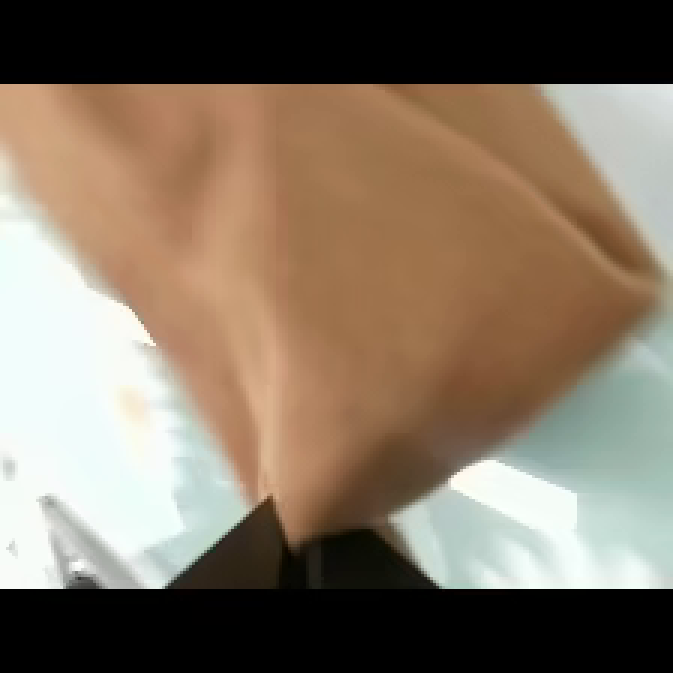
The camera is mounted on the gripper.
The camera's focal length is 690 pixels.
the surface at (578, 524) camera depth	7.6 in.
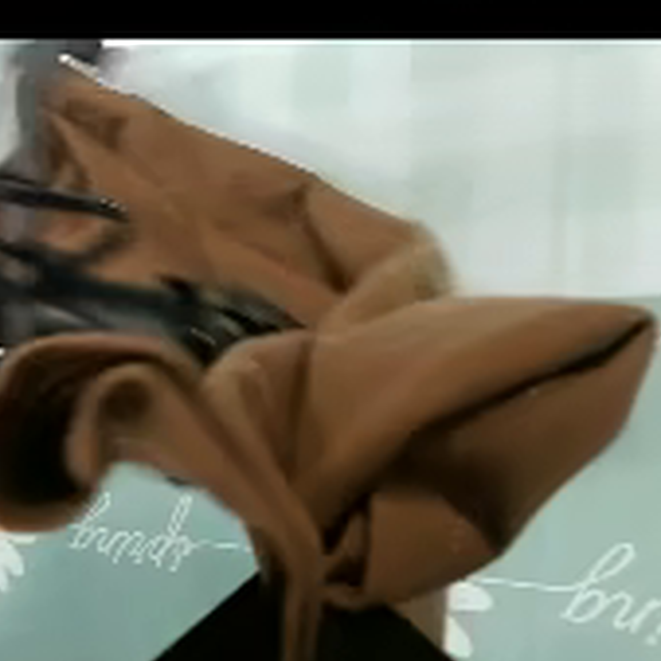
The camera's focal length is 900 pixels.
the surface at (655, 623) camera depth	14.8 in.
